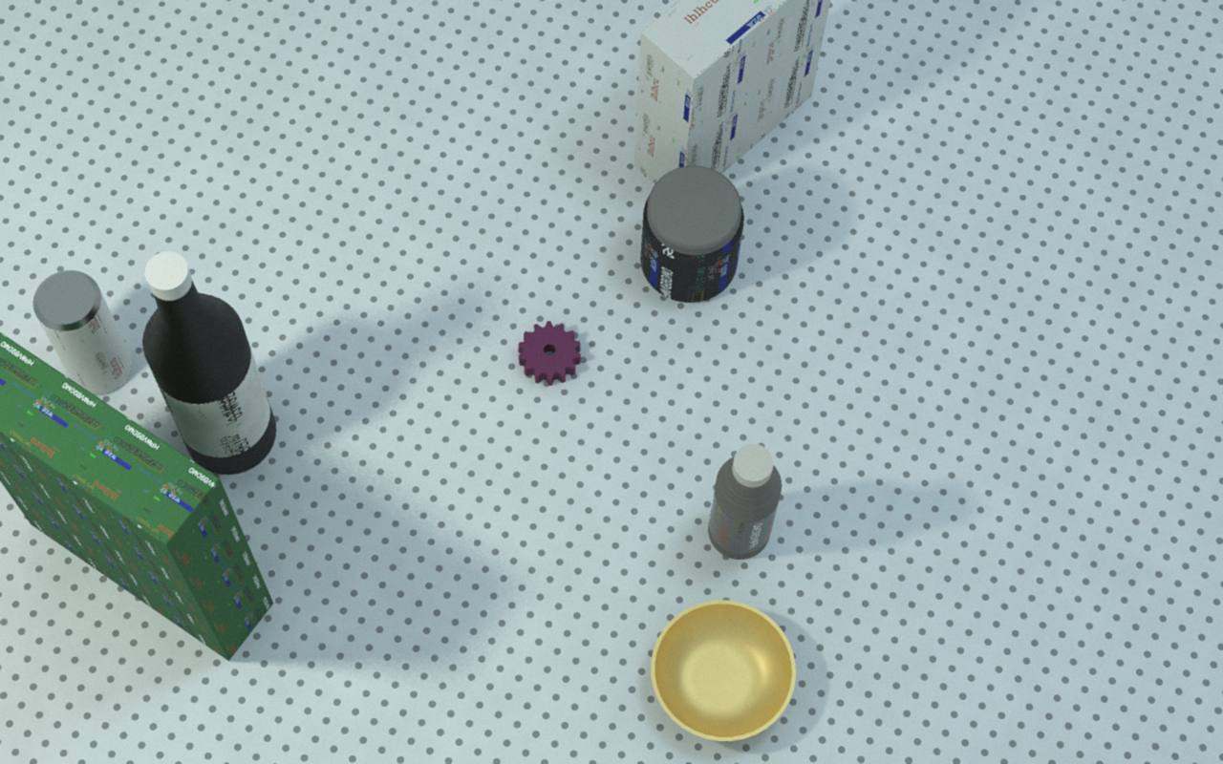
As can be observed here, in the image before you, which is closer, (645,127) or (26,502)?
(26,502)

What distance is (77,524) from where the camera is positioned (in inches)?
62.14

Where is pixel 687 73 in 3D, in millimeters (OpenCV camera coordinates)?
(59, -241, 1656)

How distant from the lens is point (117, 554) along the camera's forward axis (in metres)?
1.581

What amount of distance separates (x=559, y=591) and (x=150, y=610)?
327 millimetres

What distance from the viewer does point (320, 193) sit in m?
1.851

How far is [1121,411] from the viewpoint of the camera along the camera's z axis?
1781 mm

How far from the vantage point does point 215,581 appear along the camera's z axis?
1550 mm

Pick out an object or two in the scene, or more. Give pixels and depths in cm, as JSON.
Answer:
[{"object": "bottle", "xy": [205, 371], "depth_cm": 156.9}]

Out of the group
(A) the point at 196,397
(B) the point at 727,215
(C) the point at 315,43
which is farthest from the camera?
(C) the point at 315,43

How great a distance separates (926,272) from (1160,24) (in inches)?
13.44

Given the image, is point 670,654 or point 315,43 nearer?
point 670,654

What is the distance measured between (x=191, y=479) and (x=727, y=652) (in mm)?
474

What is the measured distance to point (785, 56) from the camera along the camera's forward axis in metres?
1.772

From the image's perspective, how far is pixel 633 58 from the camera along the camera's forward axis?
191.0cm

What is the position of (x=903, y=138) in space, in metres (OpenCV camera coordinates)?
(0.258, -0.215, 1.881)

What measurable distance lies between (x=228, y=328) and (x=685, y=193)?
39.9 centimetres

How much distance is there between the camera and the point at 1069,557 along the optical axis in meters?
1.729
